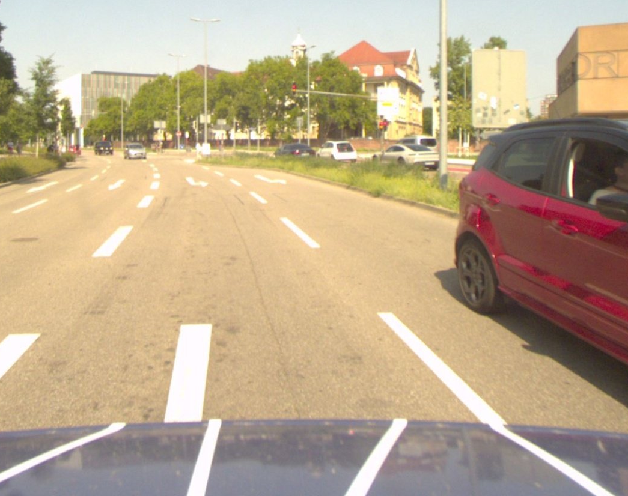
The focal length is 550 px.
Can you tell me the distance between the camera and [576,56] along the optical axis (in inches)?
1297

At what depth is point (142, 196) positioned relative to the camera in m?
16.7

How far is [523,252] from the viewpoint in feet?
13.8

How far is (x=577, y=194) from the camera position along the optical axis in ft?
13.0

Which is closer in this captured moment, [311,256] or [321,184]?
[311,256]

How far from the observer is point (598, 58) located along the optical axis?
102 ft

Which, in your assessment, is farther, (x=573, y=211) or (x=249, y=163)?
(x=249, y=163)

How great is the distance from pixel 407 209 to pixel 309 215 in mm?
2276

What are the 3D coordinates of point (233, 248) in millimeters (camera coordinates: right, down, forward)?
(-1328, -2, 8594)

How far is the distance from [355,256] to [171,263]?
2.61 metres

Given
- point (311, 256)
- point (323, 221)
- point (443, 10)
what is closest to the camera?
point (311, 256)

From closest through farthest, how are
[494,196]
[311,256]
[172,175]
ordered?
1. [494,196]
2. [311,256]
3. [172,175]

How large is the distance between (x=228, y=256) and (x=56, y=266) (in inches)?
95.2

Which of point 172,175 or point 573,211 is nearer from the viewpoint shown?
point 573,211

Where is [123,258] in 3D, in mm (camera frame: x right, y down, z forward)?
(-2825, 176, 7770)

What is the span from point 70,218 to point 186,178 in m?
11.9

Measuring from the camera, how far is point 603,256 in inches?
137

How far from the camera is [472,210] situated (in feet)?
16.5

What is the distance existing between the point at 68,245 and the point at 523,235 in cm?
726

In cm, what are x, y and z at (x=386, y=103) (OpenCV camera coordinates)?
(571, -1233, 4692)

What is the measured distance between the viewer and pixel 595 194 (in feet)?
13.4

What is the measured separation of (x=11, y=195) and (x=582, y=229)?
17.8 meters

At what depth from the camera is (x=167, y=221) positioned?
37.2 ft
